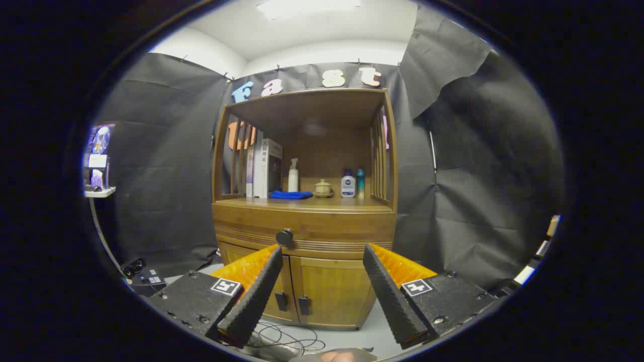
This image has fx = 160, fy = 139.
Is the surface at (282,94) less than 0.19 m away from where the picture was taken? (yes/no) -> no
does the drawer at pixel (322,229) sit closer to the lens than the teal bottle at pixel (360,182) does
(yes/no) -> yes
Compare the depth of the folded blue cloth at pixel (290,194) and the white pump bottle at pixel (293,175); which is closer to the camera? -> folded blue cloth
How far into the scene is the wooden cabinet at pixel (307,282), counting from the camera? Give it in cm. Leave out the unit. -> 37.9
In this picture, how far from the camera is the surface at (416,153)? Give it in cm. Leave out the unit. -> 88.6
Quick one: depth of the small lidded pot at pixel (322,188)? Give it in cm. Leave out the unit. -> 65.8
